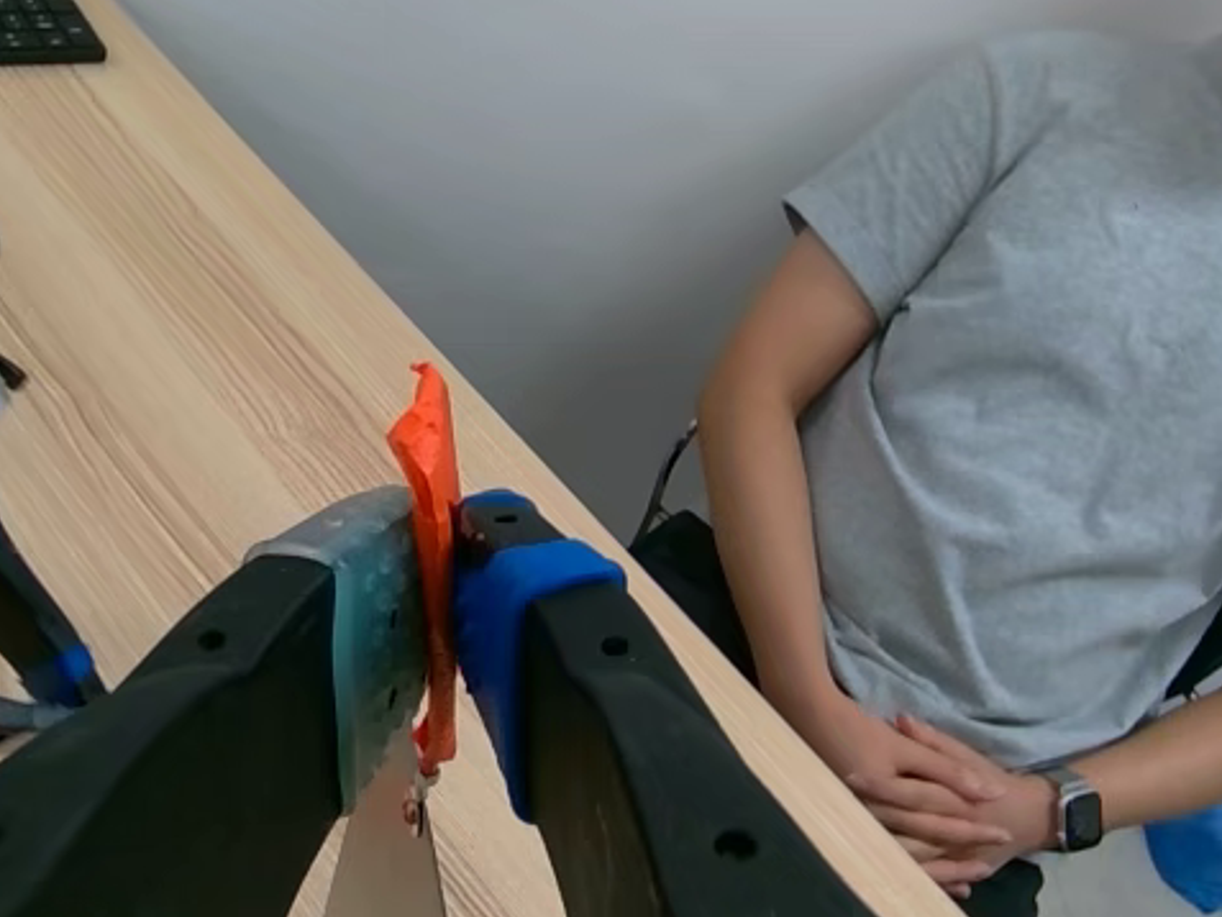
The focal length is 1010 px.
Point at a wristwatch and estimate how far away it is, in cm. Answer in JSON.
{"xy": [1079, 826], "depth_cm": 72.2}
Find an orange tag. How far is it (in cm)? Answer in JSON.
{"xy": [436, 523], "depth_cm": 12.1}
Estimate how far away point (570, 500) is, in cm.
59.7
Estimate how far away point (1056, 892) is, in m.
1.587
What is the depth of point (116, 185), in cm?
62.1
